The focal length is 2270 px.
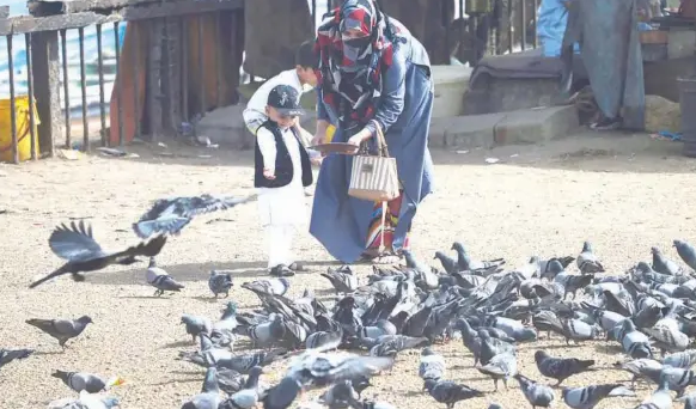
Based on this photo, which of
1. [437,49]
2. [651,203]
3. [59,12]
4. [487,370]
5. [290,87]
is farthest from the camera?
[437,49]

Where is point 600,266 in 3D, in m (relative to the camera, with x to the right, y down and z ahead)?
(1.62, 0.39, 14.48)

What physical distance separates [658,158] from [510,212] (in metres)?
4.96

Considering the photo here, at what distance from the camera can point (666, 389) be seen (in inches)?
392

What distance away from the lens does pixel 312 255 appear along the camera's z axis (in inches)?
671

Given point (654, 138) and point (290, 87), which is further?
point (654, 138)

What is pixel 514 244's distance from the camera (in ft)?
55.8

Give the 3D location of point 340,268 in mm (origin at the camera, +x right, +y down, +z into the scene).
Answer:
(-53, 439, 15532)

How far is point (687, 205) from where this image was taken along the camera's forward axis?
761 inches

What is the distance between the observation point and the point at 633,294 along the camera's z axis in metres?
12.9

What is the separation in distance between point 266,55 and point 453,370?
17.3 meters

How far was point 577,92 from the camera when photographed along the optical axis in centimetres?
2706

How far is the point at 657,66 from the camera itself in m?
26.5

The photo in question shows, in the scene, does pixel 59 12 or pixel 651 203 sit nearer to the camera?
pixel 651 203

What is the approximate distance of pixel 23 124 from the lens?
79.0 ft

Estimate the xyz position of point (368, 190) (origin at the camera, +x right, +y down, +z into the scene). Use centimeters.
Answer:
(14, -9, 1533)

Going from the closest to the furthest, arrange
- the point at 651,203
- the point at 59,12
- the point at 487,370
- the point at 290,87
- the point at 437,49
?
the point at 487,370 → the point at 290,87 → the point at 651,203 → the point at 59,12 → the point at 437,49

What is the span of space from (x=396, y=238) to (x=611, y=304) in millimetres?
3987

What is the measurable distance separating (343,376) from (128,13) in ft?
57.4

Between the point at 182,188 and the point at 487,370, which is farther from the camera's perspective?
the point at 182,188

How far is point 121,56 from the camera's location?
27.1 meters

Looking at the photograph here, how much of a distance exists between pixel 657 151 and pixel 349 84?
9269 millimetres

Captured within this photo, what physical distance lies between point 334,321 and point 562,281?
78.3 inches
